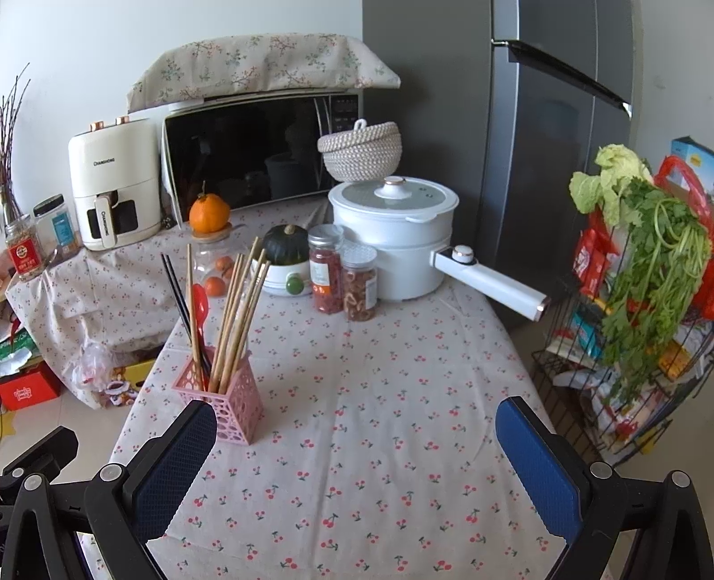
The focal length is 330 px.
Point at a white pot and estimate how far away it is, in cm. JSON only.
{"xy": [395, 232], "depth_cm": 51.8}
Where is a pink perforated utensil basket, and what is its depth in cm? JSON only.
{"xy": [223, 399], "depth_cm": 31.3}
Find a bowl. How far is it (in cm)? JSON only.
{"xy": [287, 275], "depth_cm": 58.2}
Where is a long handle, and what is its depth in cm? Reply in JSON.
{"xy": [491, 286], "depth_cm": 48.5}
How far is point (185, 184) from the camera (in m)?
0.605
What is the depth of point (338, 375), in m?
0.470
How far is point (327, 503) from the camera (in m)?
0.309
